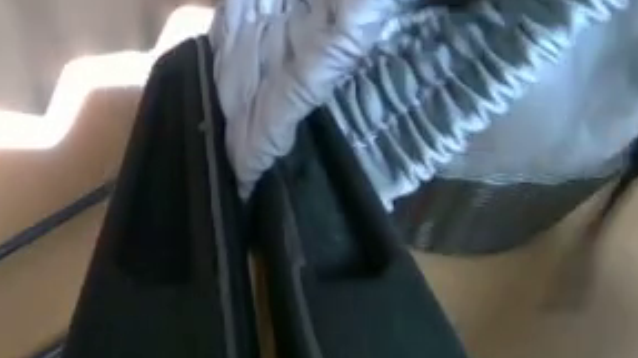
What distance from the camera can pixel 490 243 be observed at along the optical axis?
3.120 ft

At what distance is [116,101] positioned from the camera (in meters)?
1.08

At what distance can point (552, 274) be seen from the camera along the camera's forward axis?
3.217ft

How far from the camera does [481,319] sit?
3.073ft

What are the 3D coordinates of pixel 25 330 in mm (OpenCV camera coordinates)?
(-358, 186, 871)

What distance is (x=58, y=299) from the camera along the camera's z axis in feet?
2.95

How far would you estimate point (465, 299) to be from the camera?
3.107 feet

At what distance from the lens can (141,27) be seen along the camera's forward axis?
1.07m

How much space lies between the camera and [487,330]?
3.056ft

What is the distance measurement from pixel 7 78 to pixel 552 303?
2.445 feet

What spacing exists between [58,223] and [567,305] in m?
0.64

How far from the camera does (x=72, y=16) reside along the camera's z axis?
38.04 inches

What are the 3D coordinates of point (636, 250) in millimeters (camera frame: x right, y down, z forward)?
(382, 82, 1018)

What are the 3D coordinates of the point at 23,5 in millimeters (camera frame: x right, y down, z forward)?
(-378, -223, 876)
